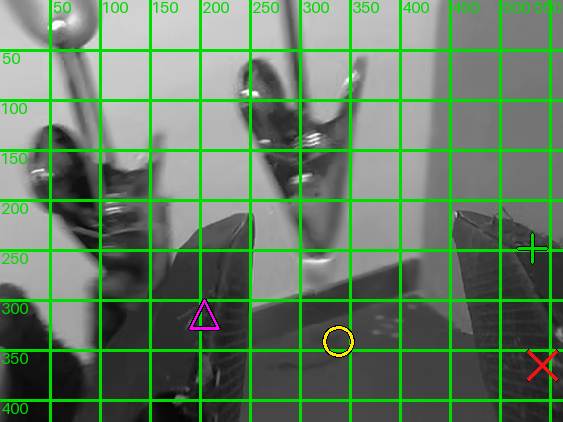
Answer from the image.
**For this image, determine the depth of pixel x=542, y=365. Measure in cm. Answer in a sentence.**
From where the picture was taken, pixel x=542, y=365 is about 6.6cm away.

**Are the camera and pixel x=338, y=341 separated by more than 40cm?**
Yes

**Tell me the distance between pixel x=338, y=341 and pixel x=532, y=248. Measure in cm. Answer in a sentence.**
Between pixel x=338, y=341 and pixel x=532, y=248, the distance is 98.3cm.

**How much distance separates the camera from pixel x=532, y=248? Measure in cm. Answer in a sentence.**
In camera coordinates, pixel x=532, y=248 has a depth of 7.7cm.

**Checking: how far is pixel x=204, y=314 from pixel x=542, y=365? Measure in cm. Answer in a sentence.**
Pixel x=204, y=314 and pixel x=542, y=365 sit about 4.5cm from each other.

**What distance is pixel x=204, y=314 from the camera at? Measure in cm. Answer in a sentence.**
Looking through the camera, pixel x=204, y=314 is about 7.0cm away.

